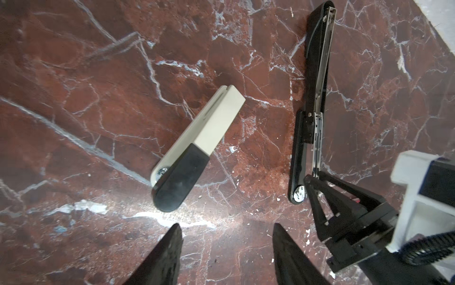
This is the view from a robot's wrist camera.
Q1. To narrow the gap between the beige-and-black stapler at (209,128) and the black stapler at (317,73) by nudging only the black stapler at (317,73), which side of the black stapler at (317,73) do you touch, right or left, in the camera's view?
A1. Right.

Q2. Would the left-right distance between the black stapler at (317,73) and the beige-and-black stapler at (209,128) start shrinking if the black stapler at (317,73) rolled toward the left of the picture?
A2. Yes.

